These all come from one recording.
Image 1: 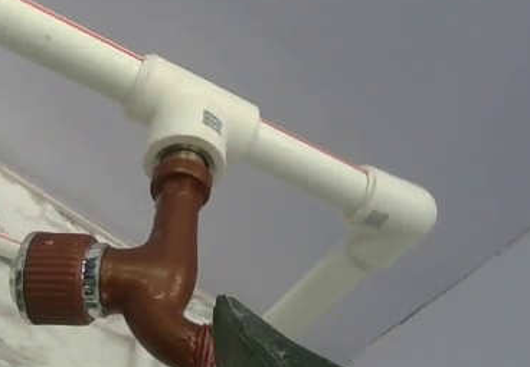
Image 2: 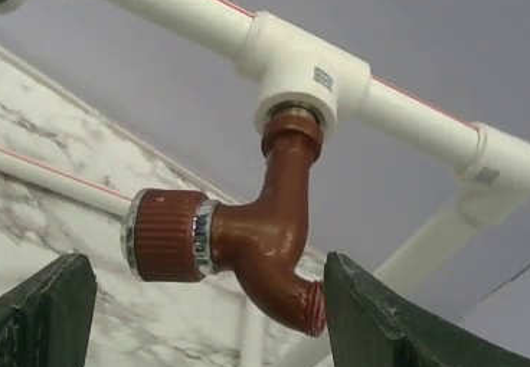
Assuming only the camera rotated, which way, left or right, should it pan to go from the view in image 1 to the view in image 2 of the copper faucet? left
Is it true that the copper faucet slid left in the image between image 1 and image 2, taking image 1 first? no
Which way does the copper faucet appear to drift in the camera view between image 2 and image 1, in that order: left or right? left
